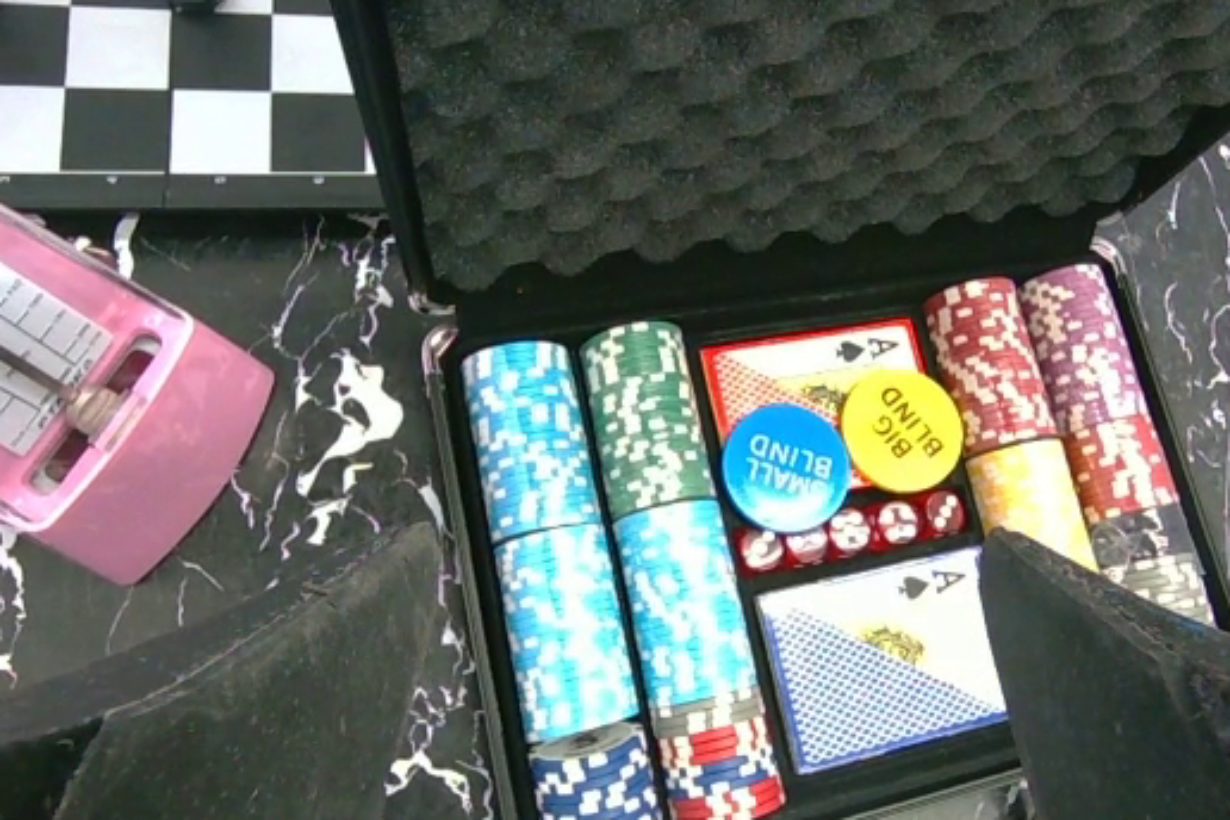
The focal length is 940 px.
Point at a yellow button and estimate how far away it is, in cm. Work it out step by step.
Position in the image: (904, 430)
Opposite edges: (902, 370), (902, 492)
Apparent size = 492 - 370 = 122 px
Real size: about 4.9 cm
Depth = focal length * real size / apparent size = 940 * 4.9 / 122 = 37.8 cm
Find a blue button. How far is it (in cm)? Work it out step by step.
Position in the image: (787, 468)
Opposite edges: (723, 469), (849, 469)
Apparent size = 849 - 723 = 126 px
Real size: about 4.9 cm
Depth = focal length * real size / apparent size = 940 * 4.9 / 126 = 36.6 cm
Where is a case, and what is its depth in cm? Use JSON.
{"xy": [732, 98], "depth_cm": 27.1}
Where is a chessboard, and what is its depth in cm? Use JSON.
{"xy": [113, 98], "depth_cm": 35.1}
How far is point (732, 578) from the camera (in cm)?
33.7
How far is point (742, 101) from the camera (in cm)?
27.4
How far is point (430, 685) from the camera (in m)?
0.34
